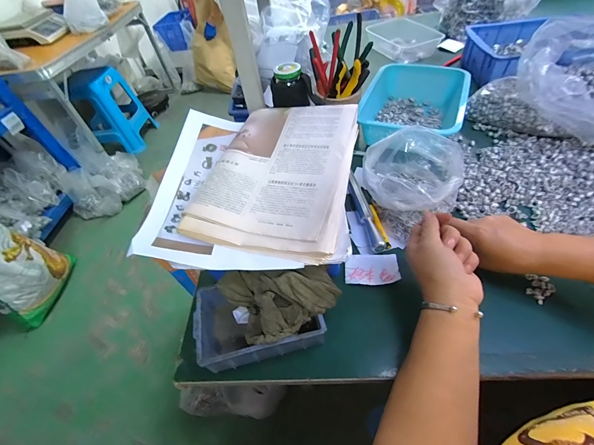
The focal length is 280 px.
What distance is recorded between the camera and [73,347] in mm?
1157

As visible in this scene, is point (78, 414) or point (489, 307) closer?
point (489, 307)

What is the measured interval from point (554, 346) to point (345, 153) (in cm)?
34.3

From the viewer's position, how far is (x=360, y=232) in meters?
0.46

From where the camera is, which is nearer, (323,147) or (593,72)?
(323,147)

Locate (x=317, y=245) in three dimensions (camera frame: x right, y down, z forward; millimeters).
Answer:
(23, 26, 327)

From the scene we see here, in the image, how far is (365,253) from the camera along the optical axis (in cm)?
43.3

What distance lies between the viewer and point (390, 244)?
0.44 metres

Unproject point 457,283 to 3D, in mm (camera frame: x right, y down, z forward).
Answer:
(163, 62, 288)

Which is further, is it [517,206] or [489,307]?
[517,206]

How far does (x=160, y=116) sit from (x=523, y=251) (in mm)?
2480

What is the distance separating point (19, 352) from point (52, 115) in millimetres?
1164

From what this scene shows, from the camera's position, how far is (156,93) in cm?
242.5

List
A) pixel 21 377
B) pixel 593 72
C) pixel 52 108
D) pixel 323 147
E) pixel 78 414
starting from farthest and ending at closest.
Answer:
pixel 52 108
pixel 21 377
pixel 78 414
pixel 593 72
pixel 323 147

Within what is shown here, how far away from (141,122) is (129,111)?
0.12 meters

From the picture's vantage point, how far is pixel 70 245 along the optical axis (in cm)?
150.4

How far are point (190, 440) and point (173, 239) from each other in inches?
38.10

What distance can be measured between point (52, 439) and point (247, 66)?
1366 millimetres

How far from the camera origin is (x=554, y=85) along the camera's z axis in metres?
0.47

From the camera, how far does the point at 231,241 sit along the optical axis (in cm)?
35.4

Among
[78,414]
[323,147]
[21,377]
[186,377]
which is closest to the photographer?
[186,377]

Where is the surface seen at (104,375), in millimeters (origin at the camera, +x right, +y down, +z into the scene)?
(-737, 585, 1082)

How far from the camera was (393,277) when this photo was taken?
396 mm
